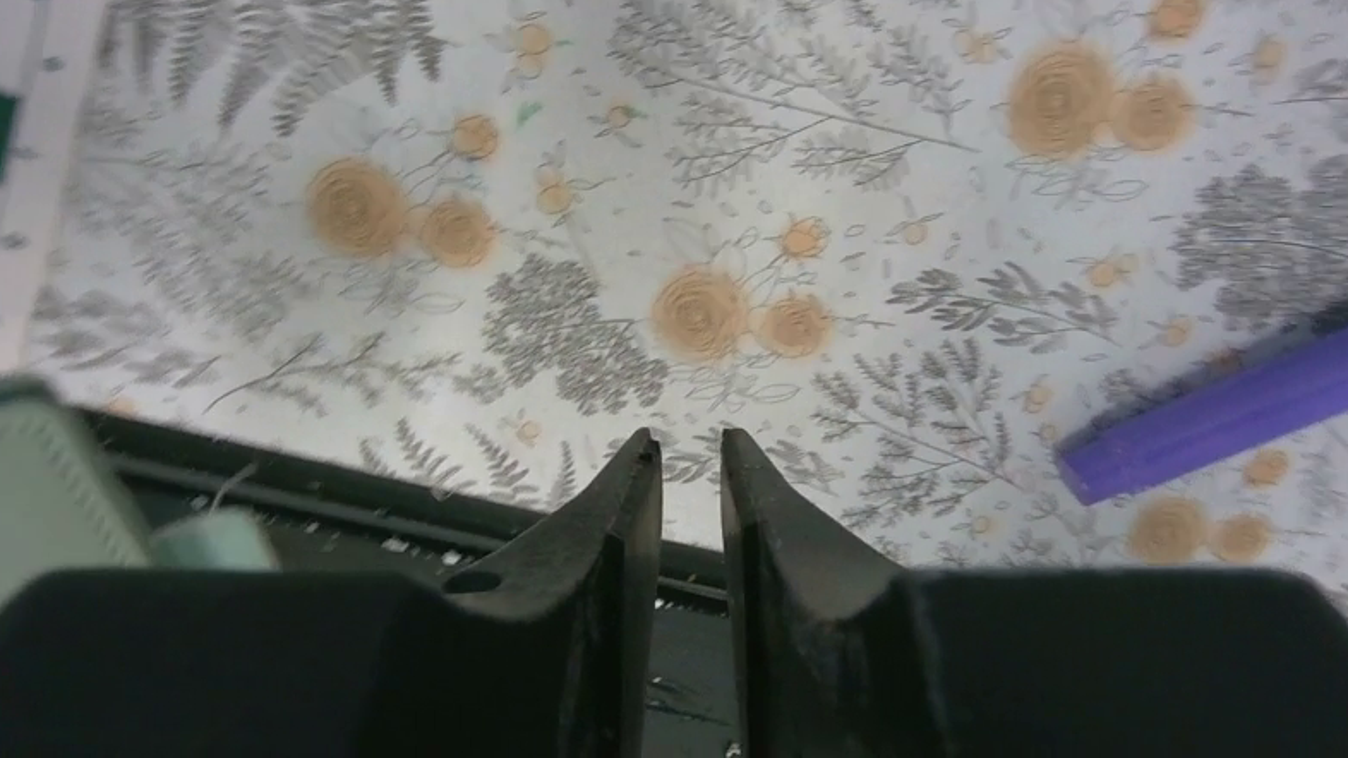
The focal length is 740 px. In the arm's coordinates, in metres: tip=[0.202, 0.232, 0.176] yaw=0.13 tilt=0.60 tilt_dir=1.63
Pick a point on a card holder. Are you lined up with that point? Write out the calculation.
Card holder: pixel (30, 467)
Spot straight below the gripper: (674, 286)
Gap right in the image: about -0.111 m
Gap up in the image: about 0.007 m, ignoring height (the point only appears below the landing spot because of the viewpoint)
Image right, in the arm's axes = (cos(yaw), sin(yaw)) = (cos(0.13), sin(0.13)) = (0.992, 0.130)
Image up, in the arm's axes = (-sin(yaw), cos(yaw)) = (-0.130, 0.992)
Move = gap right * image right + gap up * image up = -0.111 * (0.992, 0.130) + 0.007 * (-0.130, 0.992) = (-0.111, -0.007) m
New position = tip + move = (0.202, 0.232) + (-0.111, -0.007) = (0.091, 0.225) m
Distance to move = sqrt((-0.111)^2 + (-0.007)^2) = 0.111 m
Lined up (within 0.02 m)? 0.111 >= 0.02, so no
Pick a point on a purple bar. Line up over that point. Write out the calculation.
Purple bar: pixel (1247, 398)
Spot straight below the gripper: (674, 286)
Gap right in the image: about 0.248 m
Gap up in the image: about -0.049 m
Image right, in the arm's axes = (cos(yaw), sin(yaw)) = (cos(0.13), sin(0.13)) = (0.992, 0.130)
Image up, in the arm's axes = (-sin(yaw), cos(yaw)) = (-0.130, 0.992)
Move = gap right * image right + gap up * image up = 0.248 * (0.992, 0.130) + (-0.049) * (-0.130, 0.992) = (0.252, -0.016) m
New position = tip + move = (0.202, 0.232) + (0.252, -0.016) = (0.454, 0.216) m
Distance to move = sqrt(0.252^2 + (-0.016)^2) = 0.253 m
Lined up before the move (within 0.02 m)? 0.253 >= 0.02, so no
